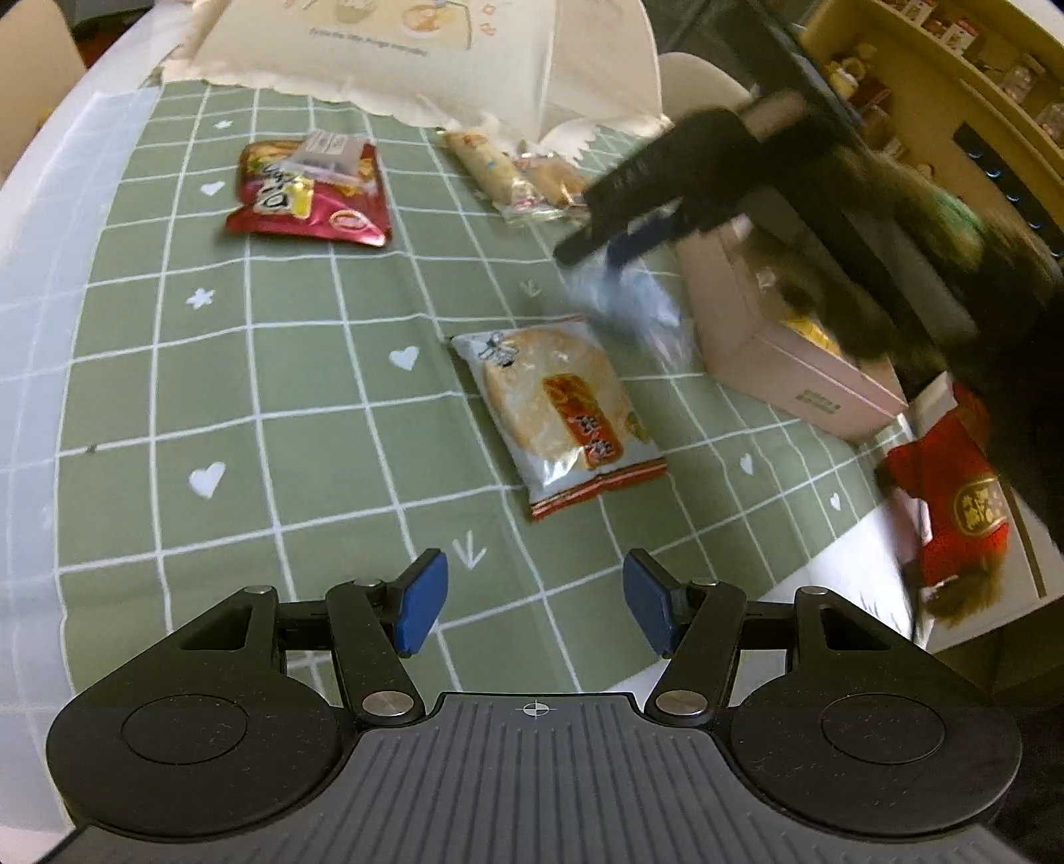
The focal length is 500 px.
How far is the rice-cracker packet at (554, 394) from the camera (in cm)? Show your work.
Physical span ≈ 9.1 cm
Opposite edges: (524, 328), (599, 491)
Apparent span = √((599 − 524)² + (491 − 328)²) = 179 px
Depth = focal length × physical span / apparent span = 500 × 9.1 / 179 = 25.4 cm
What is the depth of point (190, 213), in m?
0.217
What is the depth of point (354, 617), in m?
0.083
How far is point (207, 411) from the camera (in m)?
0.175
